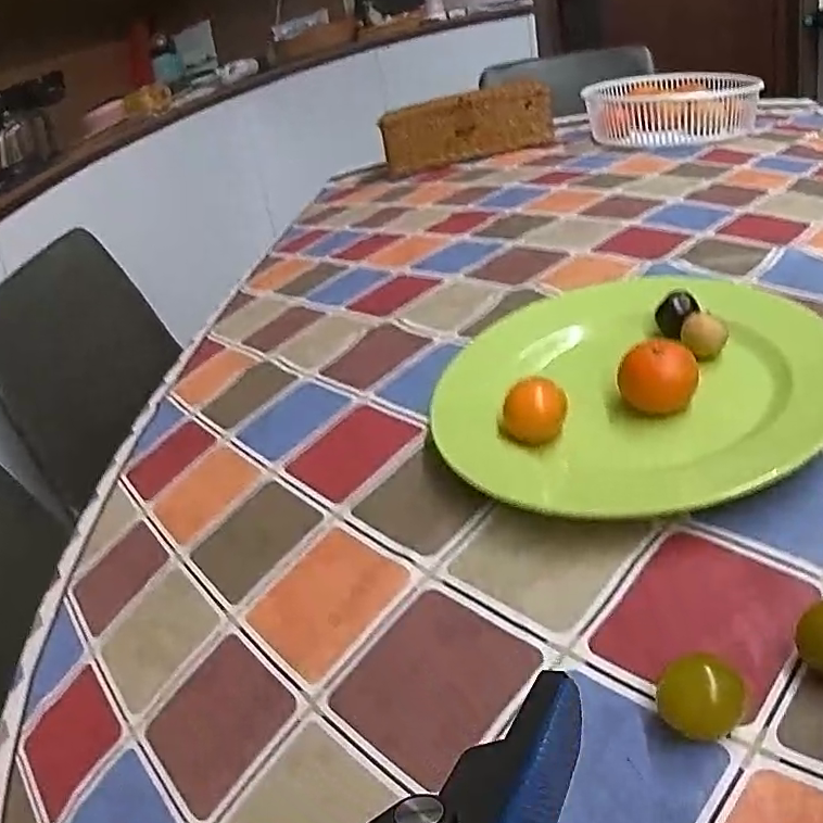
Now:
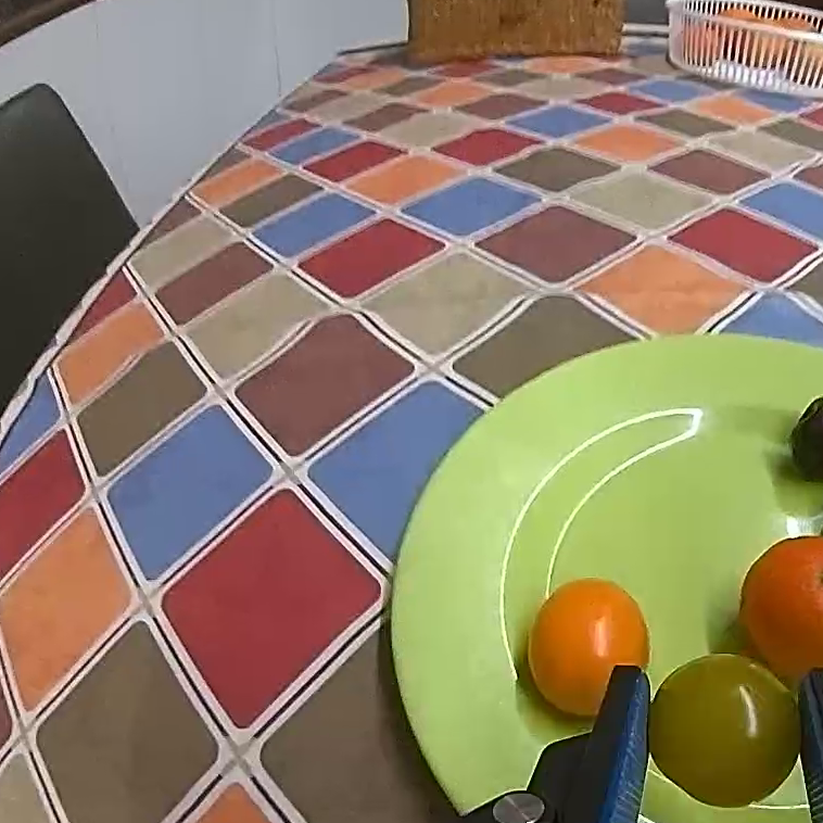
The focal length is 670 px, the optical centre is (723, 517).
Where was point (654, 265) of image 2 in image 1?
[584, 265]
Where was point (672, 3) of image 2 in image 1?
[587, 93]
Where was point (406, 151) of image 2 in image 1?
[404, 235]
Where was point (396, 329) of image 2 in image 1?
[419, 325]
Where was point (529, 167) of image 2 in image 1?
[494, 228]
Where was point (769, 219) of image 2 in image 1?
[664, 227]
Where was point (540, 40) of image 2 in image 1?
[490, 143]
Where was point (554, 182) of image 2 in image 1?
[512, 234]
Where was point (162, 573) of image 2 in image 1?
[281, 458]
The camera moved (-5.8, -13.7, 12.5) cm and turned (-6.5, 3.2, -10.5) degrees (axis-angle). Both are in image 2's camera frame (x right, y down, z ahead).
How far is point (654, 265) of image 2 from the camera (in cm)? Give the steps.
Match in image 1: (584, 265)
Lens distortion: too large to triangulate
Depth by eye ~ 32.6 cm
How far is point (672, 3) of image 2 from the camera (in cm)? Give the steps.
Match in image 1: (587, 93)
Lens distortion: too large to triangulate
Depth by eye ~ 57.2 cm
